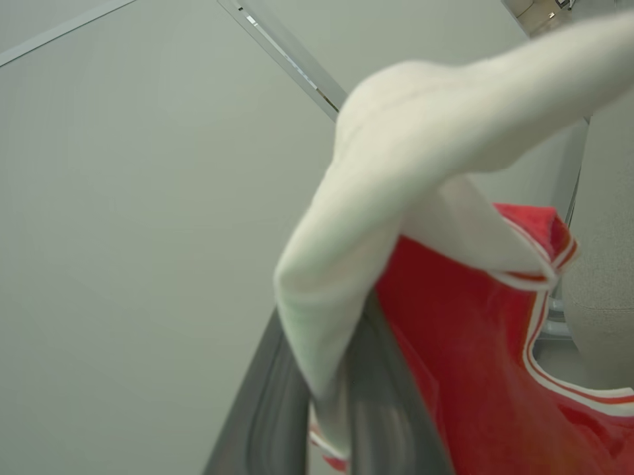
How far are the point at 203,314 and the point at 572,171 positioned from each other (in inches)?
50.13

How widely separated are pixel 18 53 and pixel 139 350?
0.459 meters

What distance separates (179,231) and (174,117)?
19.0cm

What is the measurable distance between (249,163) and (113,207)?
22.2 cm

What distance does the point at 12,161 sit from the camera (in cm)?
40.6

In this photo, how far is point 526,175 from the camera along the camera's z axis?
958 mm

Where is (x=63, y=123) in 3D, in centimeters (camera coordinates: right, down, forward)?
(-36.0, -16.3, 44.1)

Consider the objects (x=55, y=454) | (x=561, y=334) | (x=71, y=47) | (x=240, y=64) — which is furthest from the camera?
(x=561, y=334)

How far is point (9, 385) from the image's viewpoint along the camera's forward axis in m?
0.374

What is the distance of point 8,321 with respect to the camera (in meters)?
0.383

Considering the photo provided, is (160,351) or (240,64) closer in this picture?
(160,351)

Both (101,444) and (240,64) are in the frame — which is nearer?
(101,444)

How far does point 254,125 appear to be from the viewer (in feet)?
1.906

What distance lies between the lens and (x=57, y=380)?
0.397 meters

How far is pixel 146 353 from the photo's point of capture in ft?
1.475

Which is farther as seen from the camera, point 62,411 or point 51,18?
point 51,18

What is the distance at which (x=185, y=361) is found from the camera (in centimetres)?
47.1

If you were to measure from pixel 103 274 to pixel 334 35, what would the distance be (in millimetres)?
664

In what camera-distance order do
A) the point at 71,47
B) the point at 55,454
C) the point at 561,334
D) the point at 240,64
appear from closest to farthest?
the point at 55,454 → the point at 71,47 → the point at 240,64 → the point at 561,334

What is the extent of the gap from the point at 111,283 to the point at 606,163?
0.958 metres

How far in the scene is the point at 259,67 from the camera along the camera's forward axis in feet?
1.979

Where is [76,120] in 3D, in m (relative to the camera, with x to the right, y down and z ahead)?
(-0.347, -0.170, 0.450)

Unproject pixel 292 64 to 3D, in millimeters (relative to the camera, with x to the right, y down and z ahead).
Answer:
(-49, -351, 638)
